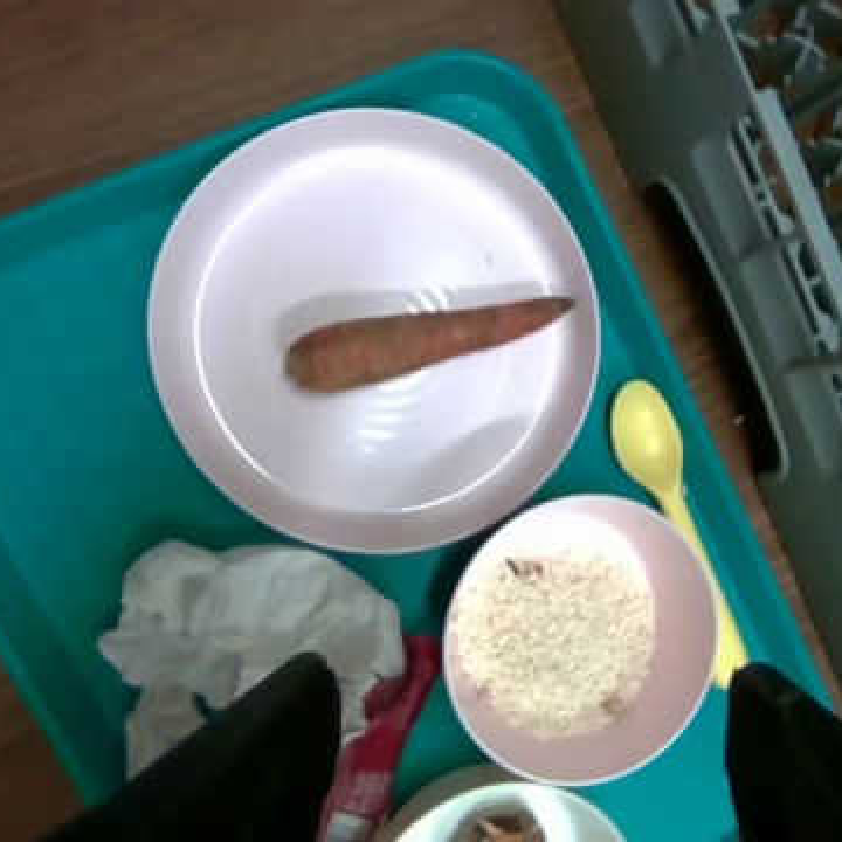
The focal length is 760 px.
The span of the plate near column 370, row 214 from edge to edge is one hundred eighty-eight millimetres.
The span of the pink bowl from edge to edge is one hundred seventeen millimetres.
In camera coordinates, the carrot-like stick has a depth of three hundred three millimetres.
